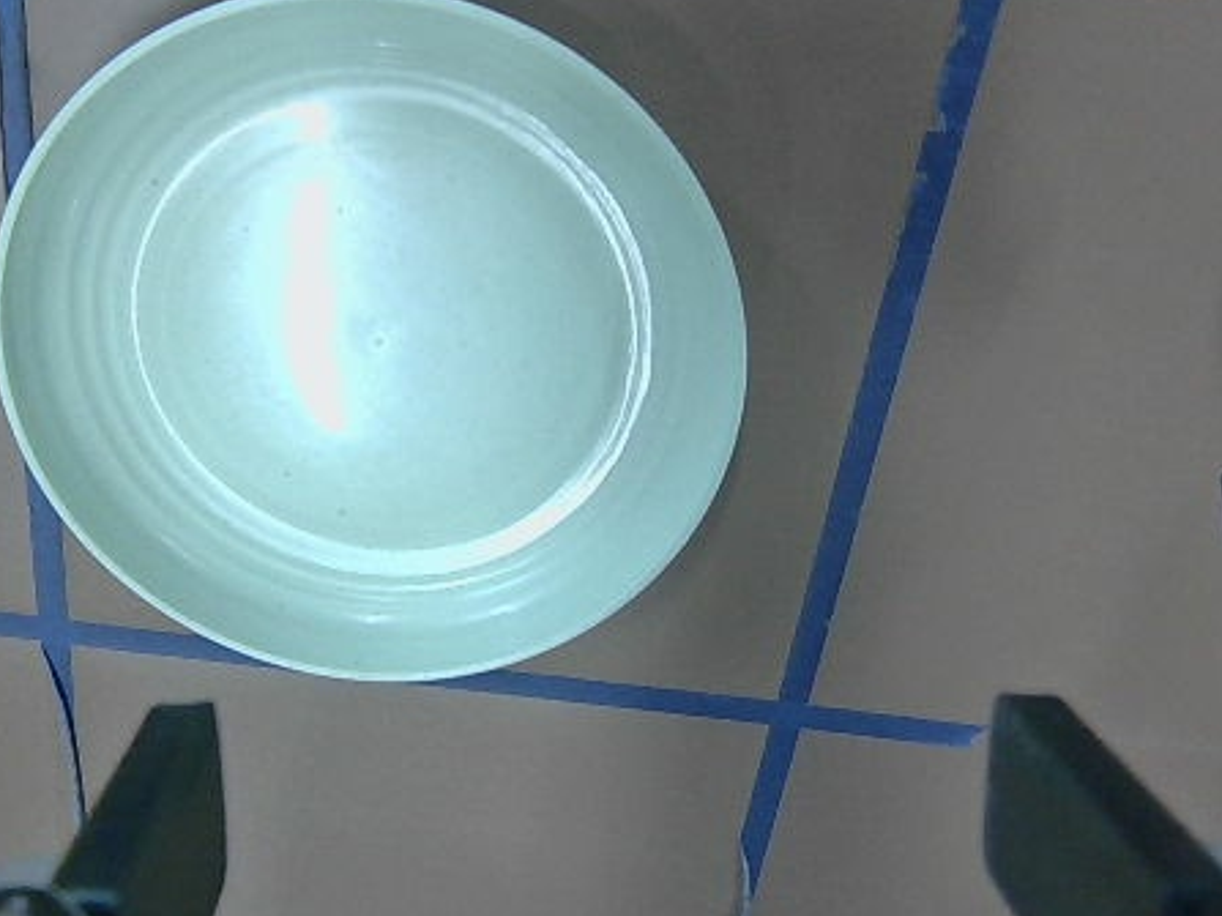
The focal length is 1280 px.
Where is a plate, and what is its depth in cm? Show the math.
Pixel: (370, 315)
Edge pixels: (2, 240), (737, 423)
Size in pixels = sqrt((737 - 2)^2 + (423 - 240)^2) = 757 px
Actual size ≈ 19.1 cm
Distance from the camera = focal length * actual size / size in pixels = 1280 * 19.1 / 757 = 32.3 cm
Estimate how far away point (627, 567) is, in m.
0.356
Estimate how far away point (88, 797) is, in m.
0.437
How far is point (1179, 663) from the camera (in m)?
0.390
